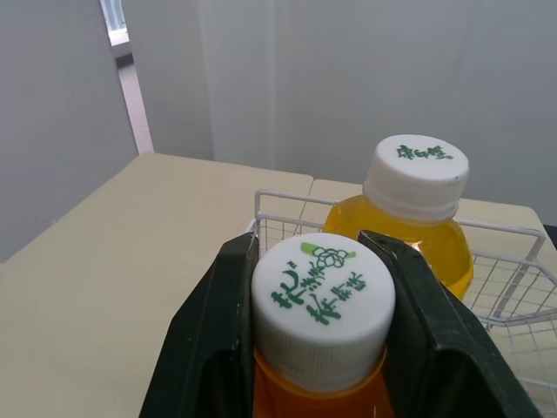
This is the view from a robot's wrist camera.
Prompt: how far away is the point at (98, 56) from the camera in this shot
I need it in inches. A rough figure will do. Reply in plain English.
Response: Close to 29 in.

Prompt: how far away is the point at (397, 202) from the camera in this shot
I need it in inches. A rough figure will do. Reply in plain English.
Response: Close to 4 in.

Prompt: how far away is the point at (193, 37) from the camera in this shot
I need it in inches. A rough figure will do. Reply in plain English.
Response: Close to 26 in.

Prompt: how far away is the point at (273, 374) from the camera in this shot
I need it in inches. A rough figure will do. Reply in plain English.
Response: Close to 3 in.

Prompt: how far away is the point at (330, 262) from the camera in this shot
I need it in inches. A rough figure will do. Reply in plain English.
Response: Close to 3 in.

